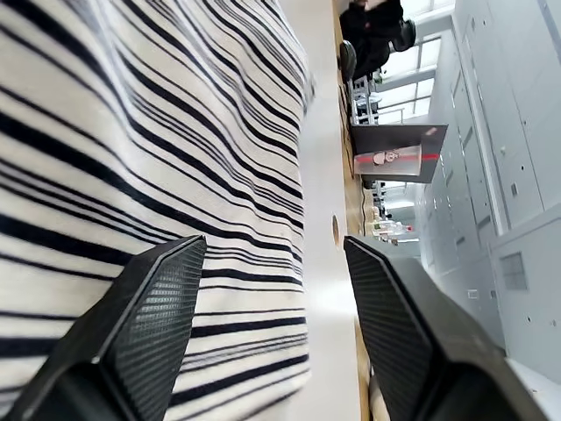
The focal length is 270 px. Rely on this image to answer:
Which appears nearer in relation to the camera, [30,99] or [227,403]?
[30,99]

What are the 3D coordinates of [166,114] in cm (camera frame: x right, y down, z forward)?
(-4.5, -4.6, 10.9)

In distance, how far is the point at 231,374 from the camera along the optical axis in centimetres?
12.1

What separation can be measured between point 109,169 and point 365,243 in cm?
8.4

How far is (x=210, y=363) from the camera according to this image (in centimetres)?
11.1

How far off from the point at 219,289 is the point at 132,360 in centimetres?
6.5

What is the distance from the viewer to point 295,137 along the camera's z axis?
0.795 feet

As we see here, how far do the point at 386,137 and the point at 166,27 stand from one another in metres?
0.751

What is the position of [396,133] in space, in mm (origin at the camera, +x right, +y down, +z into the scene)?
(326, -255, 733)

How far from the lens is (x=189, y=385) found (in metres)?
0.100

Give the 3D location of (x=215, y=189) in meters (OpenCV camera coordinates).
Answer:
(-0.031, -0.018, 0.130)

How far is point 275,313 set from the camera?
0.167 m

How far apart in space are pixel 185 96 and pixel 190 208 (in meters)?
0.050

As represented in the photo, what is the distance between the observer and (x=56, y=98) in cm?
7.2

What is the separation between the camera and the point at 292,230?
0.695 feet

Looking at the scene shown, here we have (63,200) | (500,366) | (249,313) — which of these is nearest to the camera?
(500,366)

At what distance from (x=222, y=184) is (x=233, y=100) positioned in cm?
5.6

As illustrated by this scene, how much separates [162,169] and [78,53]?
0.041m

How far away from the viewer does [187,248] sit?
0.084 meters

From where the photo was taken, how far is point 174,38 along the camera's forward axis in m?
0.115

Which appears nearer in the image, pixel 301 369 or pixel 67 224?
pixel 67 224

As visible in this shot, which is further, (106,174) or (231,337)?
(231,337)

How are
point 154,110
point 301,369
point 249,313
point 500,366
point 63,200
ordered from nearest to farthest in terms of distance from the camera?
point 500,366
point 63,200
point 154,110
point 249,313
point 301,369
